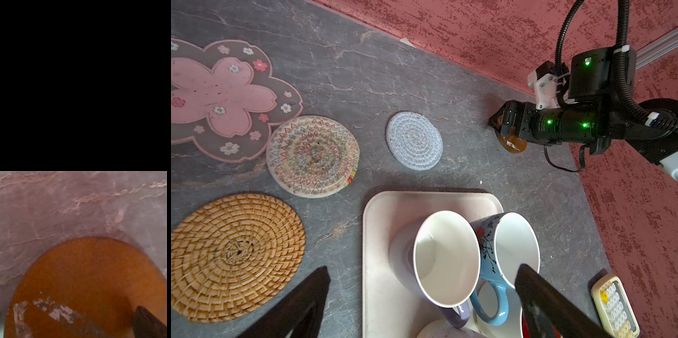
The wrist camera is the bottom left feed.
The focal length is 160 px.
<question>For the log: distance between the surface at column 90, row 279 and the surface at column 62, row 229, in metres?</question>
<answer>0.036 m</answer>
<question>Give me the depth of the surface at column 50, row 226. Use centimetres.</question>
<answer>10.4 cm</answer>
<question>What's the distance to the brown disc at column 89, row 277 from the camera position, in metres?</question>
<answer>0.094 m</answer>
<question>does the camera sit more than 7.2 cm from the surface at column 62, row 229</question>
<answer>yes</answer>
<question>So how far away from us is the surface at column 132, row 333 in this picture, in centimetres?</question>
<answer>10.5 cm</answer>
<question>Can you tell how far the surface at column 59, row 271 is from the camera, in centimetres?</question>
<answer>9.0 cm</answer>
